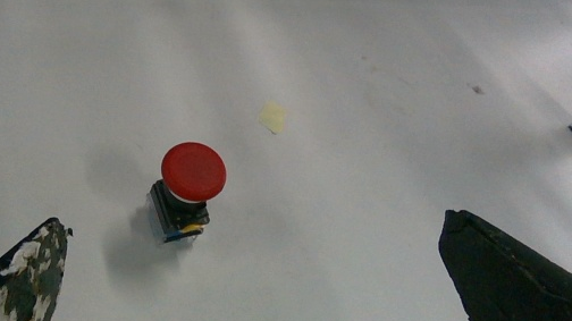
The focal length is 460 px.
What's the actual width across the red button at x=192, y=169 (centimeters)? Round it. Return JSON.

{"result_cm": 4}

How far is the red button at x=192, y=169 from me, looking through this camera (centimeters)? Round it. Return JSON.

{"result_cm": 26}

